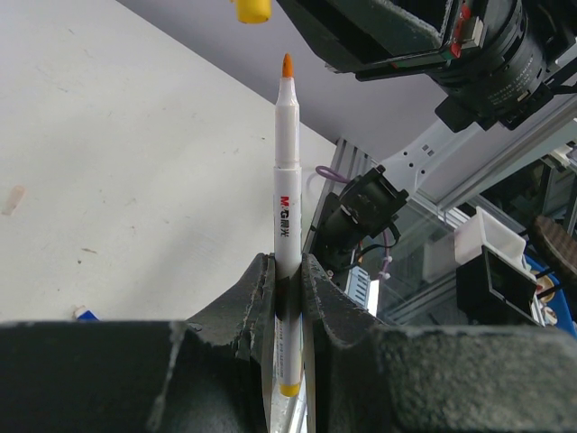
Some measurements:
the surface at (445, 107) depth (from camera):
10.3 inches
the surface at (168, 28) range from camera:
28.8 inches
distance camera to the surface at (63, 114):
18.6 inches
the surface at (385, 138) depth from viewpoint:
30.8 inches
